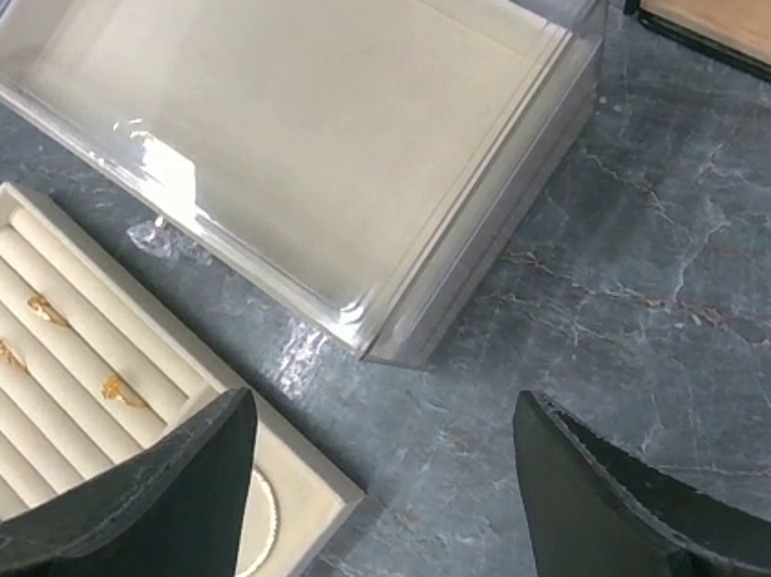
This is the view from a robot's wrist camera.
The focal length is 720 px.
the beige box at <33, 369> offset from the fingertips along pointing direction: 12.0 cm
